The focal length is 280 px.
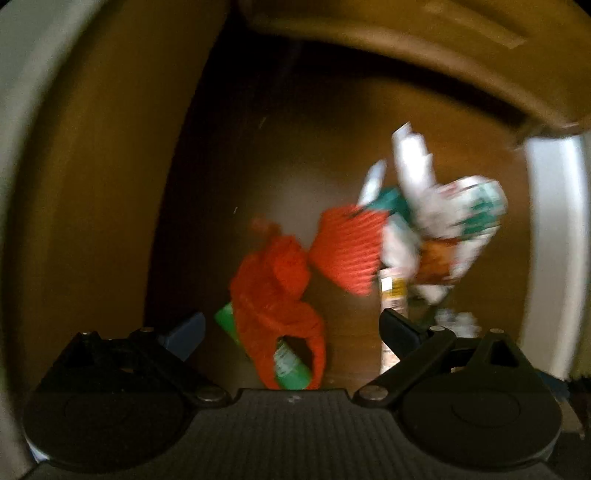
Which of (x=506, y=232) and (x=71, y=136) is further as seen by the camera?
(x=506, y=232)

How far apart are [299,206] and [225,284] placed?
0.440 feet

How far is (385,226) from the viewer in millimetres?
323

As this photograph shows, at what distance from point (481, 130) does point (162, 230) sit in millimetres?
504

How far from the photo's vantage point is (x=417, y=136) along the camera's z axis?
346 millimetres

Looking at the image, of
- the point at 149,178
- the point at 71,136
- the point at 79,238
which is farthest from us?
the point at 149,178

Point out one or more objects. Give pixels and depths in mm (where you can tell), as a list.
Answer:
- dark floor (266, 155): 345 mm
- wooden drawers (388, 48): 239 mm
- red bag (273, 291)
- green bottle (290, 369)

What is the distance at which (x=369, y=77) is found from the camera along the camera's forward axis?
1.139 ft

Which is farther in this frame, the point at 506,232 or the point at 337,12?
the point at 506,232

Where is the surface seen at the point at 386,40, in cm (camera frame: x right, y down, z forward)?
(9.9, -22.5, 22.8)

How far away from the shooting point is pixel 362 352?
1.074ft

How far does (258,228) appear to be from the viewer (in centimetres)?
34.2

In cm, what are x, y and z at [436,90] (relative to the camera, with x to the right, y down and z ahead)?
(22.5, -24.9, 34.7)

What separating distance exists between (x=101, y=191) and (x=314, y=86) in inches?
12.63

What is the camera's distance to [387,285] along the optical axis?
33.1 cm

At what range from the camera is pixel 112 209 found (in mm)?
154

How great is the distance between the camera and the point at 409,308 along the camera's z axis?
0.330 meters

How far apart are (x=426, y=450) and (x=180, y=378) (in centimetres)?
6.4
